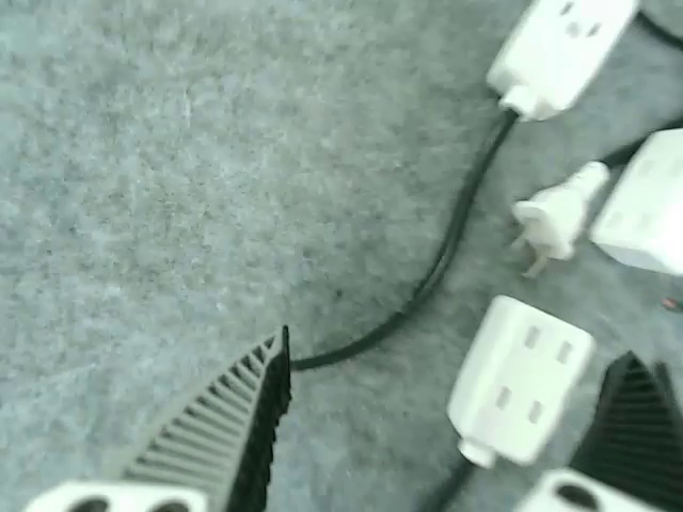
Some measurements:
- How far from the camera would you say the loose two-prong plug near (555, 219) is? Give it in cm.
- 16.7 centimeters.
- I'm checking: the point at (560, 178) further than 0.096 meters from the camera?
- Yes.
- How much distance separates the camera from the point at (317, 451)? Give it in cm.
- 16.7 centimeters.
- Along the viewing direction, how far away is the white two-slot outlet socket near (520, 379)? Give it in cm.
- 15.6 centimeters.
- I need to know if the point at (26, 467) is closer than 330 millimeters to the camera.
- Yes.
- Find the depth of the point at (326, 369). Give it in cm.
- 16.8 centimeters.
